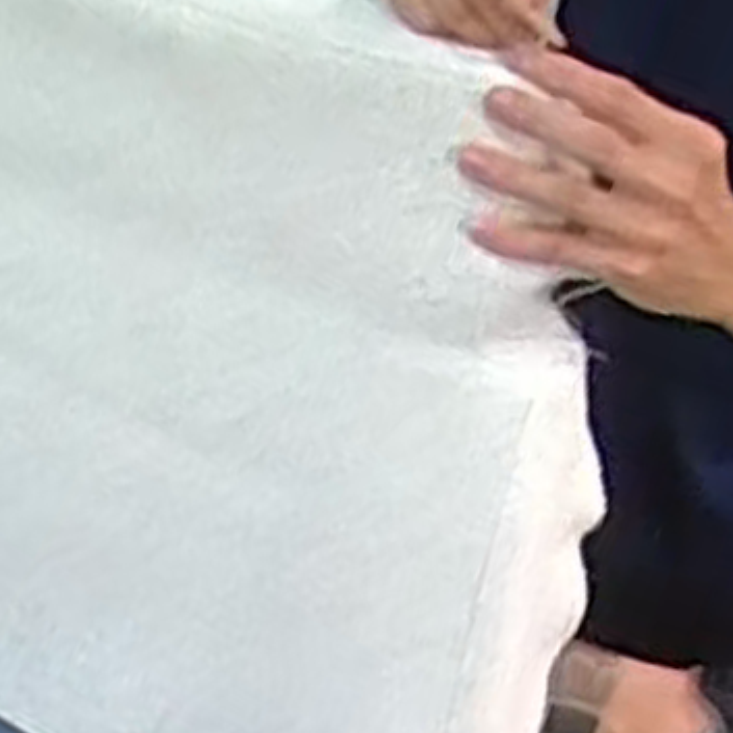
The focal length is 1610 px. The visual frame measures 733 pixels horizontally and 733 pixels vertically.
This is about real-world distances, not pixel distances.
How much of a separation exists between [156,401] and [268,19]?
0.205 m

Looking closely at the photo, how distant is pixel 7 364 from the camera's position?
89.5 centimetres

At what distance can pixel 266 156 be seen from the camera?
791 millimetres

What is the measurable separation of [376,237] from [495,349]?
78 millimetres

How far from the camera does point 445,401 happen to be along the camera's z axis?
0.787 m

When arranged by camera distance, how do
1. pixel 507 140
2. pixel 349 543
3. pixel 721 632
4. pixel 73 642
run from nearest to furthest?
pixel 507 140, pixel 349 543, pixel 73 642, pixel 721 632

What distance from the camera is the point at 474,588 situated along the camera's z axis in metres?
0.825

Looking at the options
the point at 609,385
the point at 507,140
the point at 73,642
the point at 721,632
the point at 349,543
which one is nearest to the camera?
the point at 507,140

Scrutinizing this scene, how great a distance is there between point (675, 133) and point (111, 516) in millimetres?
368

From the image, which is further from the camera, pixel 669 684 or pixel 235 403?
pixel 669 684

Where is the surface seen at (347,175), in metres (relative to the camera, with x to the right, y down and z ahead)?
(-0.009, -0.092, 0.778)

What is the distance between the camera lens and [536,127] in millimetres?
748

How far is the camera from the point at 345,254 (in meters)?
0.779

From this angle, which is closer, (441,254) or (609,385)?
(441,254)

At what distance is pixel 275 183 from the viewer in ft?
2.594

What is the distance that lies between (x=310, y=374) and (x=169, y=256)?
0.319 ft

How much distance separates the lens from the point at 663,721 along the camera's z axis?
1.080m

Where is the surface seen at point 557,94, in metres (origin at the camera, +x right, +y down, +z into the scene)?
(0.088, -0.127, 0.766)

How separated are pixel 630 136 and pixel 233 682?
376 mm

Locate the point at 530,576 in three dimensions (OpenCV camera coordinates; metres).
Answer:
(0.082, 0.106, 0.831)

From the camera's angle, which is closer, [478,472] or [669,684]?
[478,472]

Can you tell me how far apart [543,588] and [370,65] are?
27.8cm

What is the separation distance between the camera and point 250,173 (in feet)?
2.610
